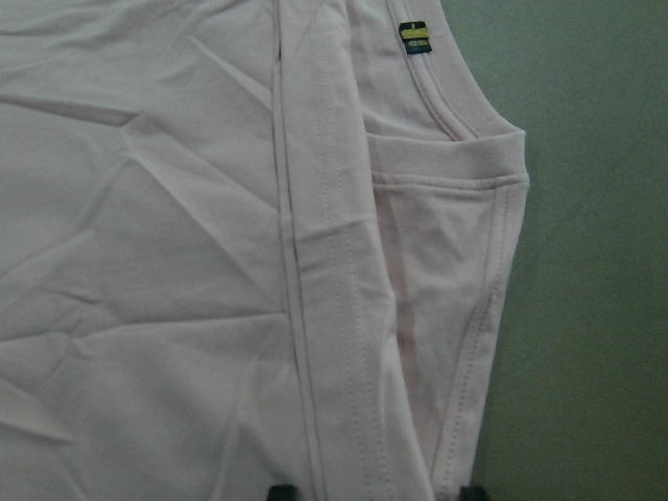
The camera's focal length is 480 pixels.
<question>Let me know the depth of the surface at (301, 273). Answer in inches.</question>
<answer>7.0</answer>
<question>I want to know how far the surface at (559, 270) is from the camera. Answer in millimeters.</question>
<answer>176</answer>
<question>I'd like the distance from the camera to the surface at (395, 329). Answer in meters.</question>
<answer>0.170</answer>
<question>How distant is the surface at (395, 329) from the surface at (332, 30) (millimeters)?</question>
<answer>134</answer>
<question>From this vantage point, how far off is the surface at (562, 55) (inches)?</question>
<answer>8.3</answer>
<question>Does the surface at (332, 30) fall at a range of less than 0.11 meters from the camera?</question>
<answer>no</answer>
